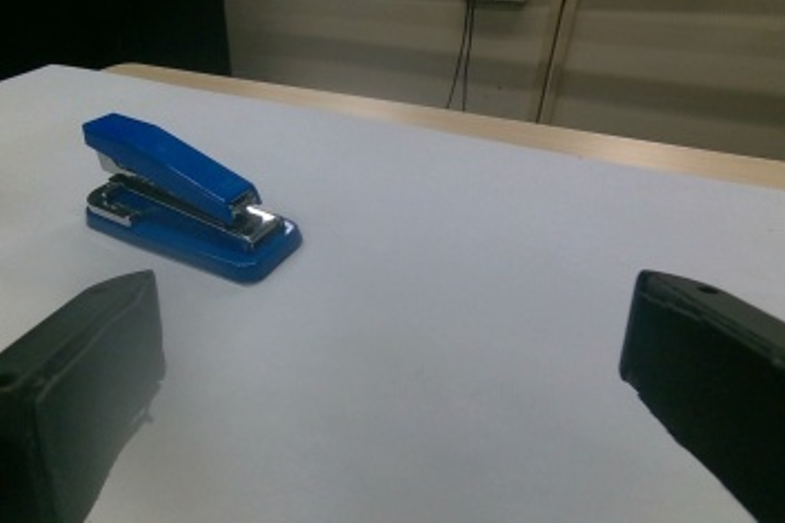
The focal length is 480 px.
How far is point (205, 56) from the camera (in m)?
1.253
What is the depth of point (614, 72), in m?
1.271
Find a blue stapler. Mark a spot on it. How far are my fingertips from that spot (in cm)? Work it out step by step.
Where the fingertips would meet: at (384, 292), depth ≈ 11.2 cm
Blue stapler: at (174, 205), depth ≈ 26.3 cm
Ahead = object depth − fingertip depth = 26.3 − 11.2 = 15.1 cm
Right of the fingertips ≈ -10.2 cm
Down from the fingertips ≈ -3.6 cm
Total distance = √(ahead² + right² + down²) = √(15.1² + (-10.2)² + (-3.6)²) = 18.6 cm
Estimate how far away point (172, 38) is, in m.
1.133
